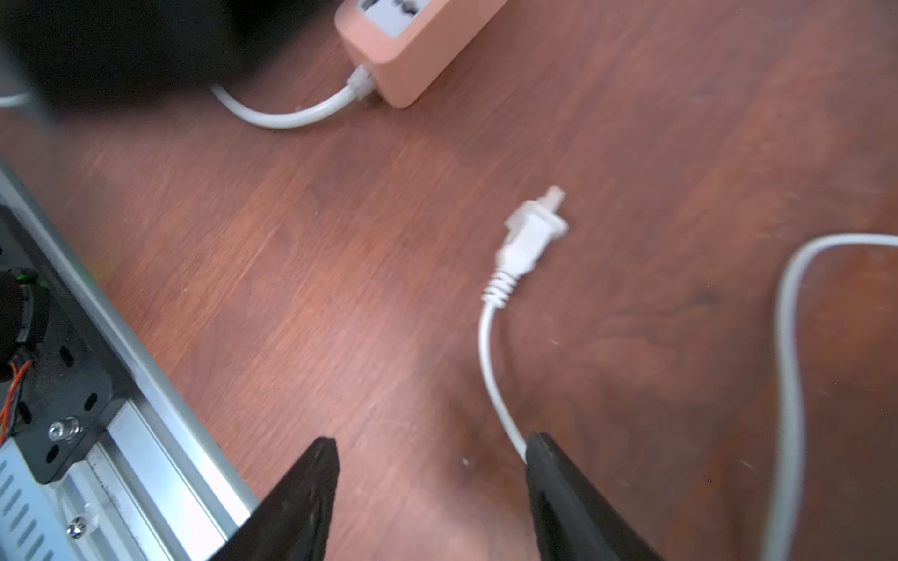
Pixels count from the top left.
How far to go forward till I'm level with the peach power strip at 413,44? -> Roughly 12.1 centimeters ahead of the tips.
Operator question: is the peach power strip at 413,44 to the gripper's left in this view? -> yes
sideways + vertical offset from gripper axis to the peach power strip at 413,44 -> Move the gripper 1.3 centimeters to the left and 11.4 centimeters up.
